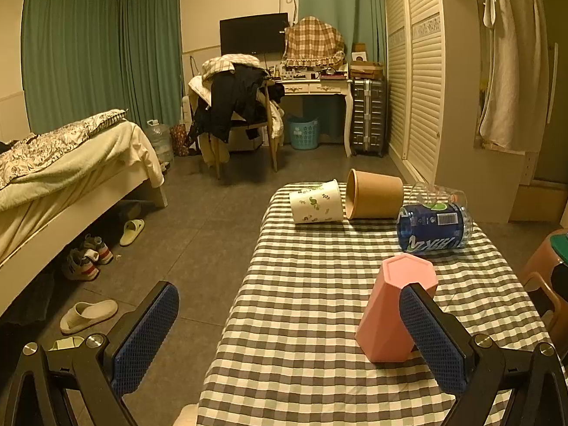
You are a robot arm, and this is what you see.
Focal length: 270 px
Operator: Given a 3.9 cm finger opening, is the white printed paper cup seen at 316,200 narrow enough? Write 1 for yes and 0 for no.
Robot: 0
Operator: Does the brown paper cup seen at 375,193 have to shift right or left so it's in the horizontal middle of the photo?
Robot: left
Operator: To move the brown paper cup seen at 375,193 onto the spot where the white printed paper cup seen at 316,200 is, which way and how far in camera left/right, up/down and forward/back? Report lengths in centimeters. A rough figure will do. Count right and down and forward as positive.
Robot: -10, 1, 1
